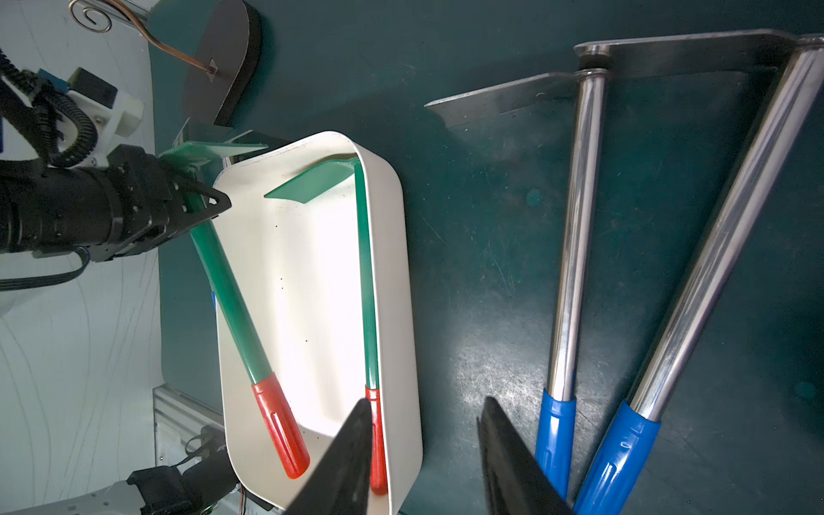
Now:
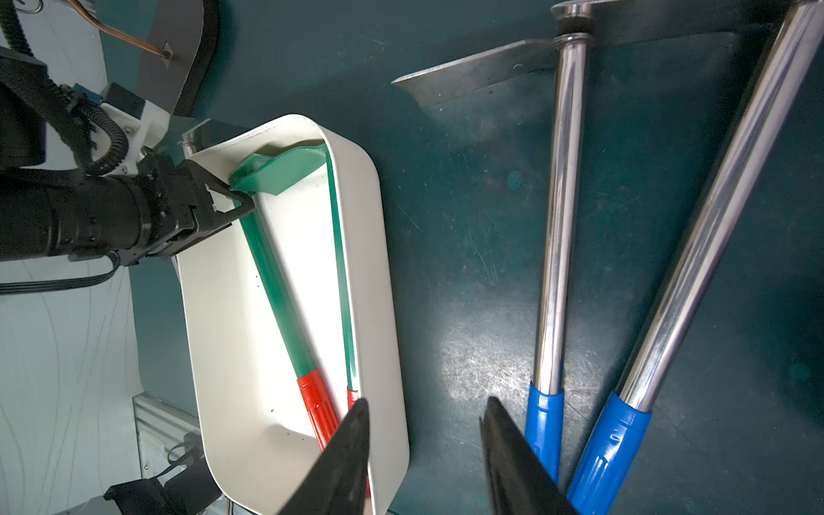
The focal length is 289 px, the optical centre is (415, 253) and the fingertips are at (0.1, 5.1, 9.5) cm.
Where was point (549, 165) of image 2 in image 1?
[567, 185]
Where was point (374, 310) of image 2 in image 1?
[396, 313]
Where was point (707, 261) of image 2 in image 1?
[715, 280]
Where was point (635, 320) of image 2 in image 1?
[646, 334]
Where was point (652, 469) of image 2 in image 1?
[661, 480]
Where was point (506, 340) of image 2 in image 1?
[521, 348]
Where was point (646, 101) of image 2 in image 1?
[660, 131]
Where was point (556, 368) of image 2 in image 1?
[569, 375]
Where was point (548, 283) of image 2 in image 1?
[564, 294]
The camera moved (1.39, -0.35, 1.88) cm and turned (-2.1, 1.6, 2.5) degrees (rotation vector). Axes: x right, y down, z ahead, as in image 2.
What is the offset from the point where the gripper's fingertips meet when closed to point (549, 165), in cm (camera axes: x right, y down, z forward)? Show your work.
In image 1: (567, 185)
Lens distortion: small
Without the rotation = (567, 185) rotated by (2.1, -1.6, -2.5) degrees = (555, 168)
Parallax in x = 555 - 549 = 6 px, too small to triangulate
Depth by eye ~ 23.2 cm
Right of the camera ~ 10.7 cm
Down from the camera ~ -6.6 cm
Offset = (right, down, depth) - fingertips = (10.7, -6.6, 23.2) - (0.1, 5.1, 9.5) = (10.6, -11.7, 13.7) cm
If I closed now, would that point be between the fingertips? no
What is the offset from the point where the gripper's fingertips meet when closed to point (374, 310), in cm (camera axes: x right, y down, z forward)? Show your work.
In image 1: (396, 313)
Lens distortion: small, but non-square pixels can throw off triangulation
Depth by eye ~ 25.8 cm
Right of the camera ~ -3.7 cm
Down from the camera ~ 4.7 cm
Offset = (right, down, depth) - fingertips = (-3.7, 4.7, 25.8) - (0.1, 5.1, 9.5) = (-3.8, -0.4, 16.3) cm
If I closed now, would that point be between the fingertips? no
